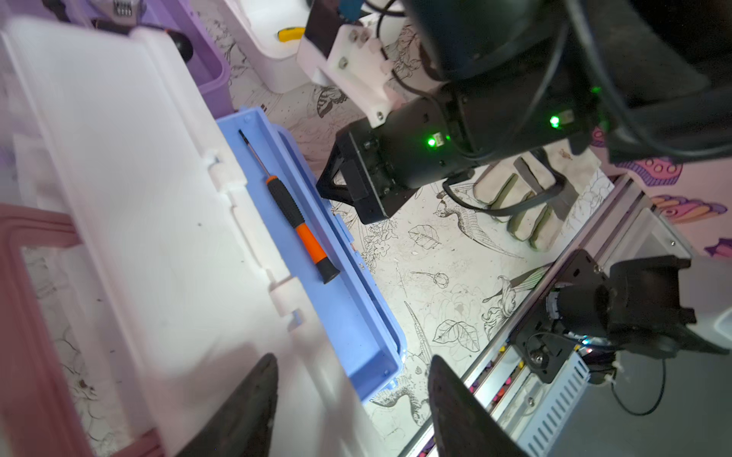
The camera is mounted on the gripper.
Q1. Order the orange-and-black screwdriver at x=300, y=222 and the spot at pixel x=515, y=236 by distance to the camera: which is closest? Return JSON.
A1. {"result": "orange-and-black screwdriver at x=300, y=222"}

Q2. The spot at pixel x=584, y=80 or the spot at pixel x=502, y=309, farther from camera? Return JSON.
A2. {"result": "spot at pixel x=502, y=309"}

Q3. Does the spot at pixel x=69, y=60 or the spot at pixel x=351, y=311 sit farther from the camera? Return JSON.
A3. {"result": "spot at pixel x=351, y=311"}

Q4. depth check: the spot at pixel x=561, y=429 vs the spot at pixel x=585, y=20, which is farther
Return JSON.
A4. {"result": "spot at pixel x=561, y=429"}

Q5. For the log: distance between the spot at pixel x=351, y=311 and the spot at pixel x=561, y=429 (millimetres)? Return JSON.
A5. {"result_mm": 335}

